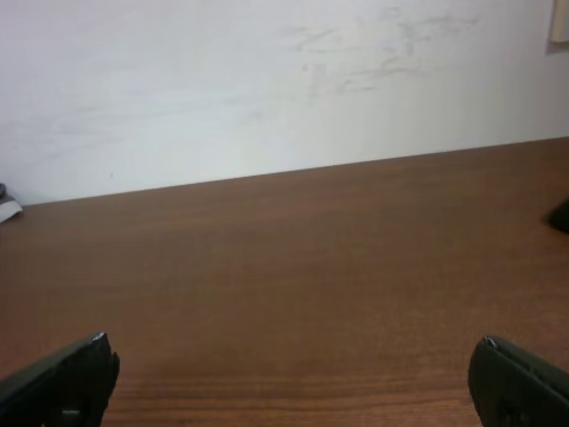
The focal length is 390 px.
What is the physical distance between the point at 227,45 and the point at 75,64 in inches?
9.06

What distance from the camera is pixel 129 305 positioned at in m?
0.403

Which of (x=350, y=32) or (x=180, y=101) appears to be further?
(x=180, y=101)

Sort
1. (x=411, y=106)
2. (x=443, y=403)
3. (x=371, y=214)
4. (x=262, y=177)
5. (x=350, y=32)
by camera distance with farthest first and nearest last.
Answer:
(x=262, y=177) → (x=411, y=106) → (x=350, y=32) → (x=371, y=214) → (x=443, y=403)

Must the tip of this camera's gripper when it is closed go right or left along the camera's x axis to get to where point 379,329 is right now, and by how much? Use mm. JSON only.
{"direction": "right", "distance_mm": 79}

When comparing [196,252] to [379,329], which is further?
[196,252]

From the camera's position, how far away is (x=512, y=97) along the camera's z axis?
57.2cm

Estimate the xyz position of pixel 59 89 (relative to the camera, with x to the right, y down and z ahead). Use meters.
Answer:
(-0.345, -0.190, 0.592)

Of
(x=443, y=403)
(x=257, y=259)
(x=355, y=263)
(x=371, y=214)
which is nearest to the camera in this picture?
(x=443, y=403)

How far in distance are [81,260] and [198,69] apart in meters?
0.312

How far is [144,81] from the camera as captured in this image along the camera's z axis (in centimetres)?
58.1

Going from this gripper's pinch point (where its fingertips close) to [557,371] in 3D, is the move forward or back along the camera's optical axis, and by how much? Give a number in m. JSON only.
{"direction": "back", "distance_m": 0.025}

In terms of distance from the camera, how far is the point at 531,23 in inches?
20.49

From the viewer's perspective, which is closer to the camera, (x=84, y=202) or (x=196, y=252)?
(x=196, y=252)

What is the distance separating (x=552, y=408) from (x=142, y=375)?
0.317 metres

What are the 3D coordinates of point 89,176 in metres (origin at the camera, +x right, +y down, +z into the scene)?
(-0.334, -0.064, 0.664)

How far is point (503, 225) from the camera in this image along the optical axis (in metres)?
0.420

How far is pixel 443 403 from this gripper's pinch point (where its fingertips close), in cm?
21.3

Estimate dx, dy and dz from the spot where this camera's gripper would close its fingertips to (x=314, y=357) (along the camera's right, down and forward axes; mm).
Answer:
(23, 81, 212)

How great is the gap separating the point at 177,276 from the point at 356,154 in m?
0.349

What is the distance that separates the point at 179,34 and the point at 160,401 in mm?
474

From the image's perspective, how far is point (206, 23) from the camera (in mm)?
537

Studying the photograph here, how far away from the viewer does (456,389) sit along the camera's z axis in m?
0.262

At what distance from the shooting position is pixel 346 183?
57.5 centimetres

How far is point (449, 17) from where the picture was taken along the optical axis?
52.1cm

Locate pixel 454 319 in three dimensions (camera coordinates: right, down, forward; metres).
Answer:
(0.142, 0.088, 0.316)

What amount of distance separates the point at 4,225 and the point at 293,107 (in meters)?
0.511
